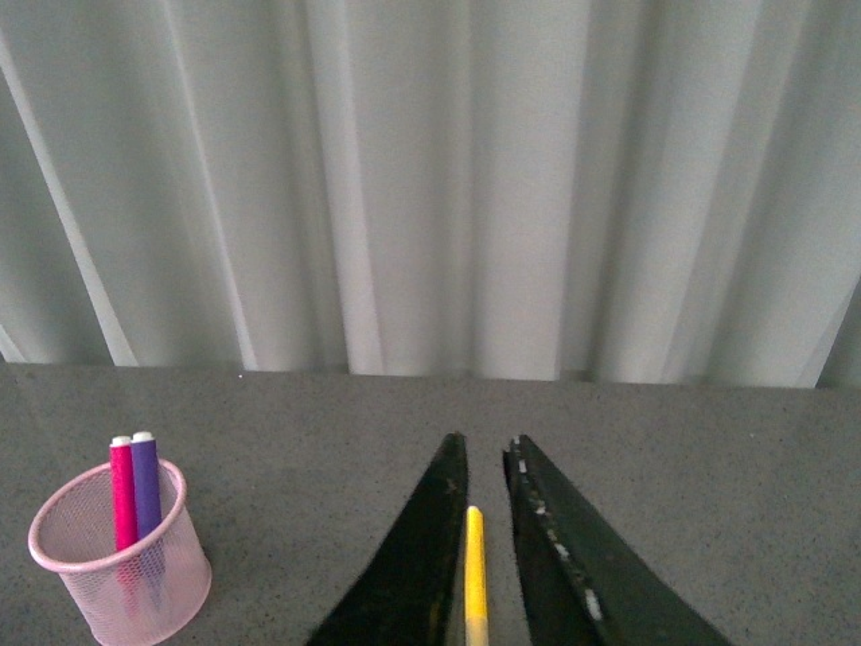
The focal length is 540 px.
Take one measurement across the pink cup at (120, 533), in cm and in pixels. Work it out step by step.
Actual size ≈ 12.4 cm
Edges: (78, 478), (188, 621)
Size in pixels = √((188 - 78)² + (621 - 478)²) = 180 px
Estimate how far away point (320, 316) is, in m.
0.655
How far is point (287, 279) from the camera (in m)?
0.609
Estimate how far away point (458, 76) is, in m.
0.491
